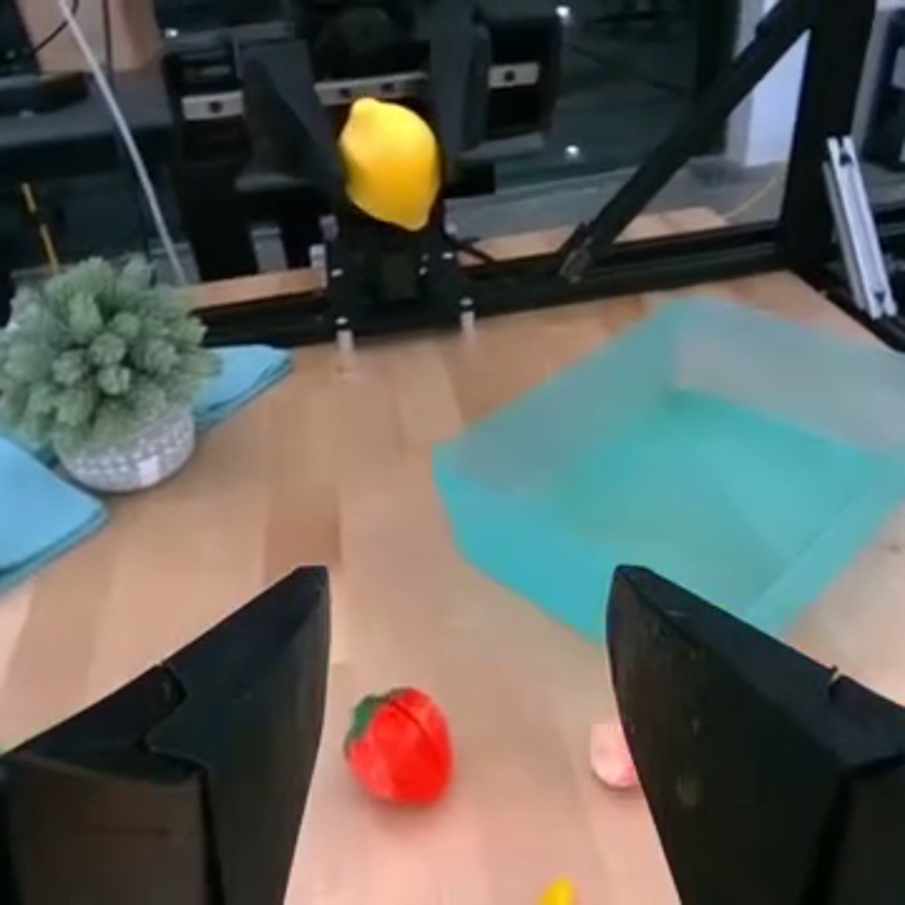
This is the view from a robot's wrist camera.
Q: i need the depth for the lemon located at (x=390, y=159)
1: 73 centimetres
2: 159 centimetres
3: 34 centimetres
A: 3: 34 centimetres
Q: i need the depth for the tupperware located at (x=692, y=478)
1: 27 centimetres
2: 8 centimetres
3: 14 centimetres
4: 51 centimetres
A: 4: 51 centimetres
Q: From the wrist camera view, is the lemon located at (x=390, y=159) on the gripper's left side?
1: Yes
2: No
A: 1: Yes
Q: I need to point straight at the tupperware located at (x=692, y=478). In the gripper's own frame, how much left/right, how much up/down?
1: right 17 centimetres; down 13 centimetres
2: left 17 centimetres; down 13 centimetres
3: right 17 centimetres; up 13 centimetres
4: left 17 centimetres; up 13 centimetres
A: 1: right 17 centimetres; down 13 centimetres
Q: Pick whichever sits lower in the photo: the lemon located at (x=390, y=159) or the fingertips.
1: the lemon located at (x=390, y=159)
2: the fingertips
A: 2: the fingertips
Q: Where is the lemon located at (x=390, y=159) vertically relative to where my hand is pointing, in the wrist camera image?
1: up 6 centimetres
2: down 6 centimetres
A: 1: up 6 centimetres
